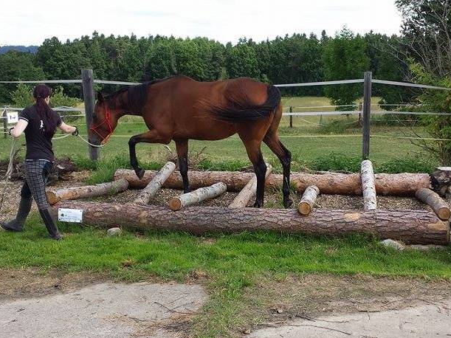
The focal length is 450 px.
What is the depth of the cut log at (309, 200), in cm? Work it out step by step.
Edge pixels: (315, 185), (301, 214)
Physical size: about 38.3 cm
Size in pixels = sqrt((315 - 301)^2 + (214 - 185)^2) = 32 px
Distance = focal length * physical size / size in pixels = 450 * 38.3 / 32 = 538.6 cm
